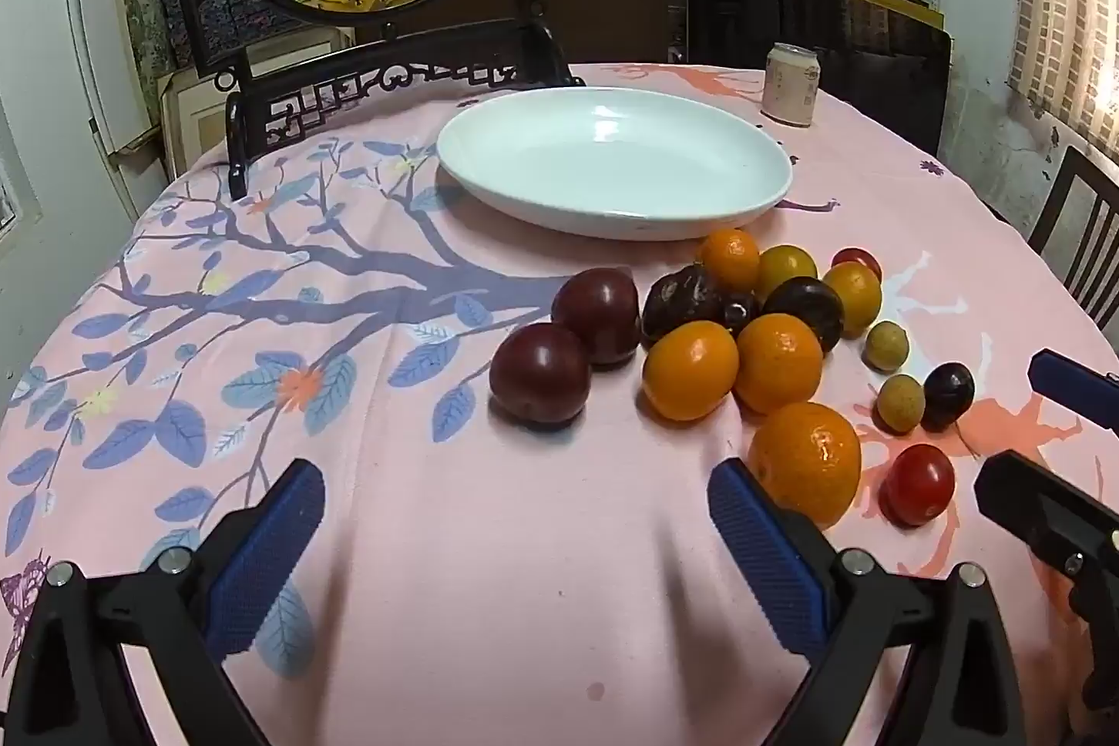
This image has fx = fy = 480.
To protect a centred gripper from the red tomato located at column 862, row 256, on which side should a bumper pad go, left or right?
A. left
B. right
B
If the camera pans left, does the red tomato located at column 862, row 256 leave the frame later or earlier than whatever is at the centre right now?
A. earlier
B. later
A
